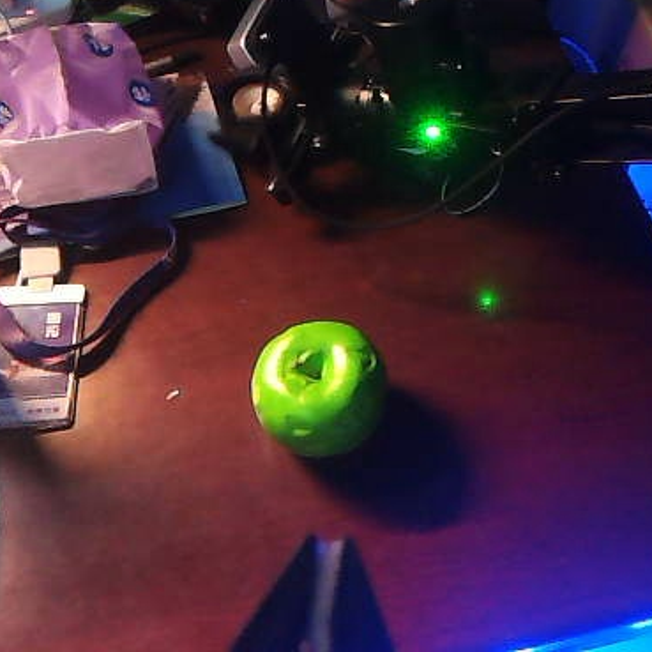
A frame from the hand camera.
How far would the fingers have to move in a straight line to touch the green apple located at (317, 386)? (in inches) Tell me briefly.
14.8 in in a straight line.

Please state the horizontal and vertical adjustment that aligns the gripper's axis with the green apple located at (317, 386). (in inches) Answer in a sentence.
The gripper should go 1.8 in left and 8.8 in down.

